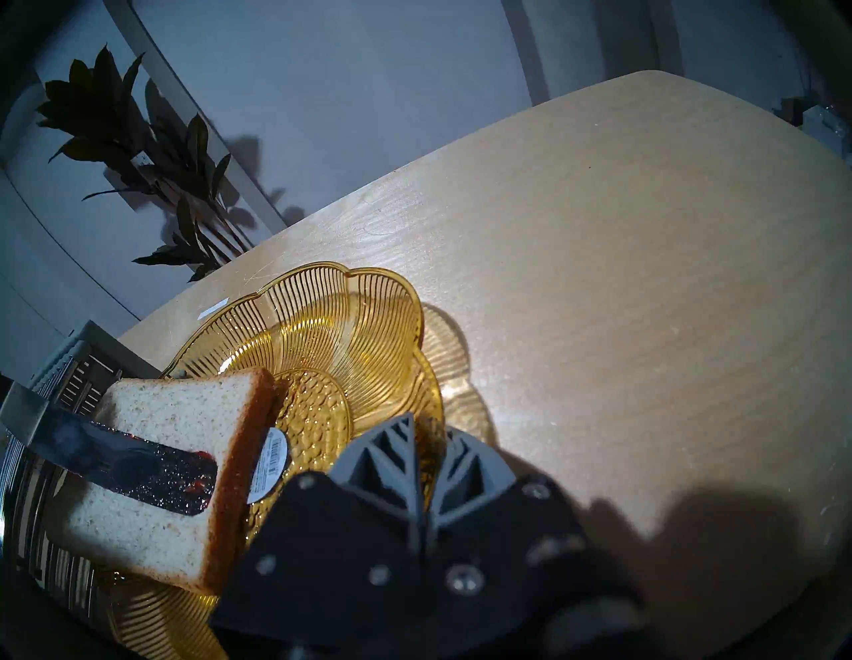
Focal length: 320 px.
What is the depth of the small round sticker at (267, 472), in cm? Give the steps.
True span ≈ 3.2 cm
Opposite edges: (259, 499), (282, 431)
Span in pixels = √((282 - 259)² + (499 - 431)²) = 72 px
Depth = focal length × true span / span in pixels = 320 × 3.2 / 72 = 14.2 cm
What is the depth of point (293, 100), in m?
1.276
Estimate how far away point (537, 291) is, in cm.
15.5
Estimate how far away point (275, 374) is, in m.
0.181
